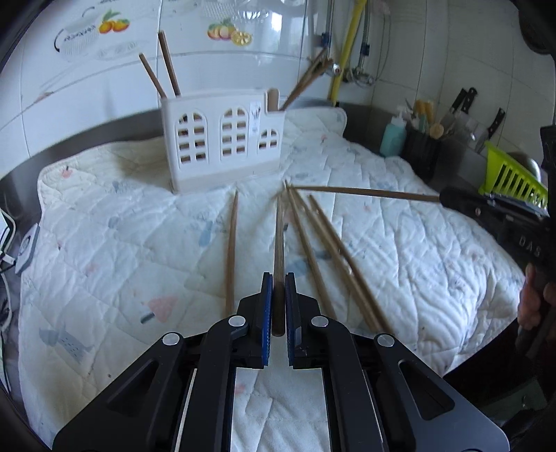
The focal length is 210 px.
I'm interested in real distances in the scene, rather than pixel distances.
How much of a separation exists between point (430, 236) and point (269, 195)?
250mm

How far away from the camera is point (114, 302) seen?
146 mm

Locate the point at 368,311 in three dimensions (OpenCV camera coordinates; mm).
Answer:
(80, 78, 171)

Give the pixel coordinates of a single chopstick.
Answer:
(279, 243)

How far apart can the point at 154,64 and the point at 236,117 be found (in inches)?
9.19

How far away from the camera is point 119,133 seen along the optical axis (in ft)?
0.952

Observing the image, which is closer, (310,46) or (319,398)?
(319,398)

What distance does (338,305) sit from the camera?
17.9cm

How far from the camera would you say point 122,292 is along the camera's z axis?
15.7cm

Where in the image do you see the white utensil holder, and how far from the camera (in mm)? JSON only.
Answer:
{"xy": [222, 139], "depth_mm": 276}

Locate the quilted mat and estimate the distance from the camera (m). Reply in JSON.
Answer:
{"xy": [400, 243], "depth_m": 0.246}

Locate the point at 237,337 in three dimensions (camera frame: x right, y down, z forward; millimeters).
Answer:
(-16, 41, 69)

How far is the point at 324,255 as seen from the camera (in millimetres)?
224

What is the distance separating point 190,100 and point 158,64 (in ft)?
0.643

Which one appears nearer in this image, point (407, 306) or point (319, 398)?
point (319, 398)

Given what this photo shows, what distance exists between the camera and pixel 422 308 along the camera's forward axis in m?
0.173

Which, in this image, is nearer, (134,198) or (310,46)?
(134,198)

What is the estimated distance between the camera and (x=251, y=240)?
0.759 feet

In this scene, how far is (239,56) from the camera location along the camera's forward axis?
1.122ft

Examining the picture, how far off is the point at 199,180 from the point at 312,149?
0.284m
